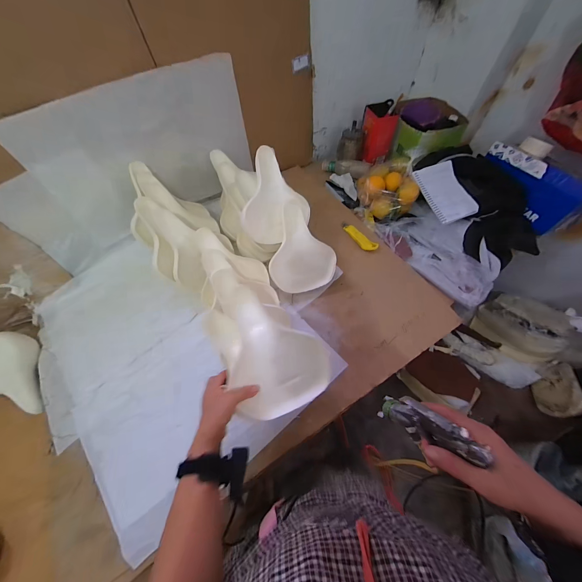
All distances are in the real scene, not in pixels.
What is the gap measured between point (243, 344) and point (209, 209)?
70.4 centimetres

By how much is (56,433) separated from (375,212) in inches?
45.73

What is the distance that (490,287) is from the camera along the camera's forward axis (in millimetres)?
778

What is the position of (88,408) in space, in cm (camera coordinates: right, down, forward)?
(-52.5, 30.5, 67.1)

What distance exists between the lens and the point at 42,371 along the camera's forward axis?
74.9 cm

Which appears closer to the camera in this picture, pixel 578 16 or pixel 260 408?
pixel 260 408

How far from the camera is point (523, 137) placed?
1076mm

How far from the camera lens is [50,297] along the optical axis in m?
0.833

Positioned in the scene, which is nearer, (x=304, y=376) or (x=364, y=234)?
(x=304, y=376)

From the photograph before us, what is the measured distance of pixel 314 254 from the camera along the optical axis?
740 millimetres

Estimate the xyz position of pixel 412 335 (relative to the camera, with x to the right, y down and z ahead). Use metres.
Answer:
(0.336, 0.125, 0.721)

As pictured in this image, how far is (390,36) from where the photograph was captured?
40.64 inches

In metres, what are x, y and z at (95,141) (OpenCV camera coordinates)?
(-0.532, -0.408, 0.708)

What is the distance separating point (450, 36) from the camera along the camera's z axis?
107.2cm

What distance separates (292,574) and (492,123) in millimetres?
1688

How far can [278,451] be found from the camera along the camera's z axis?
23.46 inches

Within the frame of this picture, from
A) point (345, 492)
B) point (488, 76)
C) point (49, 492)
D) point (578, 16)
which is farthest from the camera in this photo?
point (488, 76)

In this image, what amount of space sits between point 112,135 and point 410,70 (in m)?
1.303

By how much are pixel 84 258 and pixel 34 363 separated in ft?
1.117

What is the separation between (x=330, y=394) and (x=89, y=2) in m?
1.043

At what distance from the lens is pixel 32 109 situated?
607 millimetres

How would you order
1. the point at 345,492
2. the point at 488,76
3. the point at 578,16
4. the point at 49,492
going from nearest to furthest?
1. the point at 345,492
2. the point at 49,492
3. the point at 578,16
4. the point at 488,76

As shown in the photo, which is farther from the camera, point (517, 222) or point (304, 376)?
point (517, 222)
